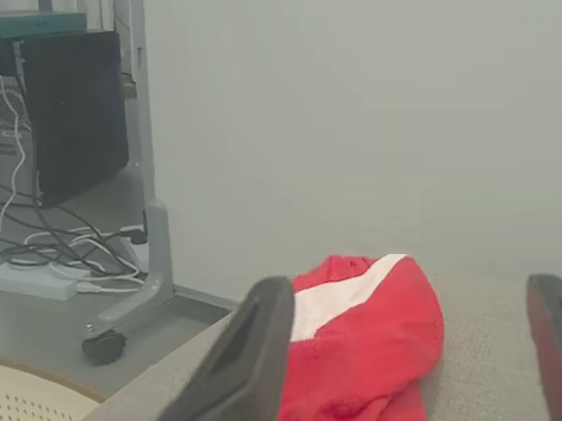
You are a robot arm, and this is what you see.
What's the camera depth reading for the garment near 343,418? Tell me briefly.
The depth of the garment near 343,418 is 27.9 cm.

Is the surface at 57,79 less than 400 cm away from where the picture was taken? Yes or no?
yes

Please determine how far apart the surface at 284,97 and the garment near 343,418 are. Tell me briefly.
Between the surface at 284,97 and the garment near 343,418, the distance is 67.2 cm.

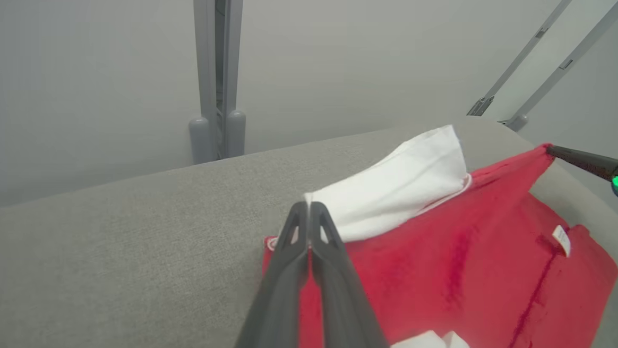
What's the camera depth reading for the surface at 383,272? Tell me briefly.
The depth of the surface at 383,272 is 24.8 cm.

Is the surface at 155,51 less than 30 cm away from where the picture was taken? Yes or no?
no

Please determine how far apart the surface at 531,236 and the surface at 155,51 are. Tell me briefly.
Between the surface at 531,236 and the surface at 155,51, the distance is 57.8 cm.

